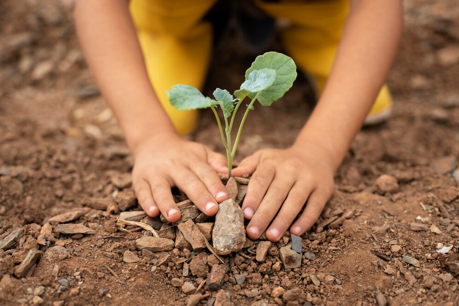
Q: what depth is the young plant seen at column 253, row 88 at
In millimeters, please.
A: 692 mm
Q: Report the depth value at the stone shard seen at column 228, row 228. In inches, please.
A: 29.2 in
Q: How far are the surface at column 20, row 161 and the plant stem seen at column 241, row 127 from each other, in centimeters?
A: 40.9 cm
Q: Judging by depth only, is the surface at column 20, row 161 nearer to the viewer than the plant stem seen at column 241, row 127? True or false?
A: False
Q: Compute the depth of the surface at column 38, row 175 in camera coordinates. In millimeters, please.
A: 939 mm
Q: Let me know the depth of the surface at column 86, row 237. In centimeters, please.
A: 79.2 cm
